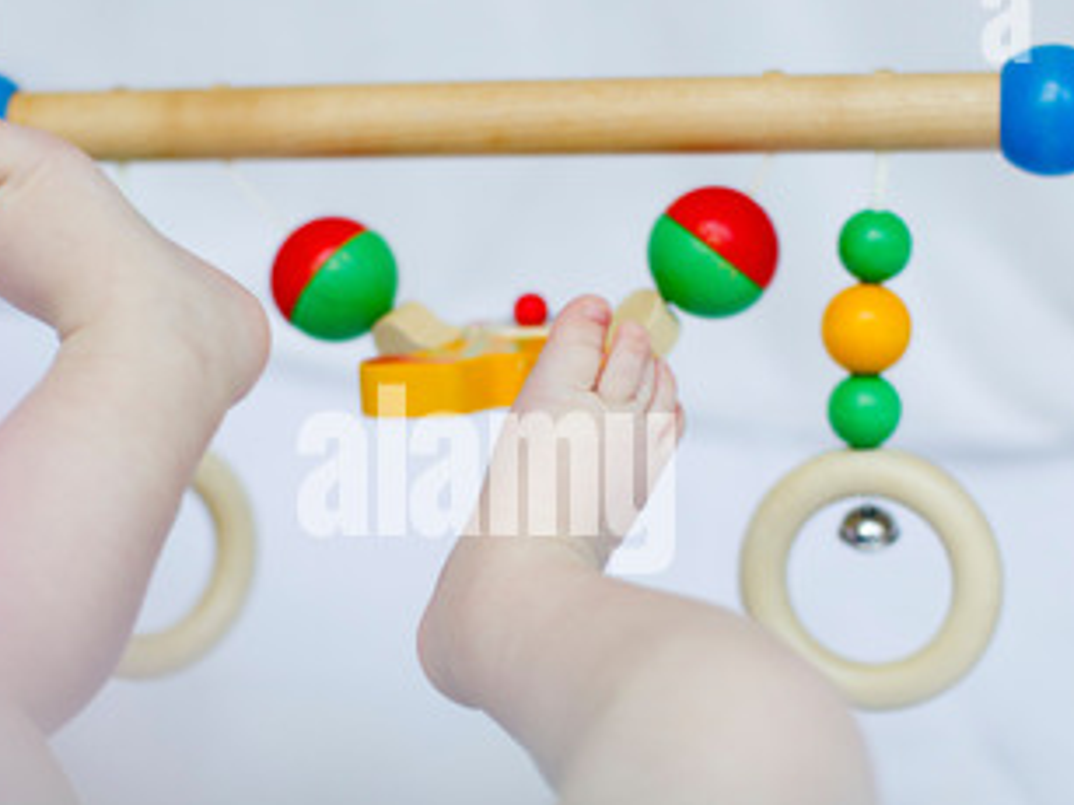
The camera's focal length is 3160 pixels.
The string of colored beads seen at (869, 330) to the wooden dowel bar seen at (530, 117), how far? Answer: 112 millimeters
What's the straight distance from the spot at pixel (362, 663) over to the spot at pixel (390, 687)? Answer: 31 millimeters
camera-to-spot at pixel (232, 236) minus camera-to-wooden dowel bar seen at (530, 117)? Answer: 305 millimeters
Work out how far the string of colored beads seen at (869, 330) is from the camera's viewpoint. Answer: 871 millimeters
